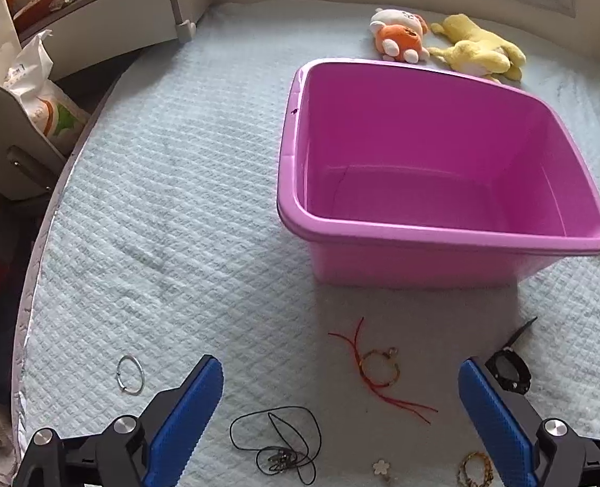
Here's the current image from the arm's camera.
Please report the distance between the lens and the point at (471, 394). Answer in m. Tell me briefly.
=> 0.093 m or so.
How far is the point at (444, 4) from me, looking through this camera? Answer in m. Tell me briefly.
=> Estimated at 0.827 m.
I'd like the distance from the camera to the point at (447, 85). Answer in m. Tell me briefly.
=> Around 0.358 m.
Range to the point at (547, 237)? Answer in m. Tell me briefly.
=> Close to 0.232 m.
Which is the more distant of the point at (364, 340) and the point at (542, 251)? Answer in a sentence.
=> The point at (364, 340) is the farther one.
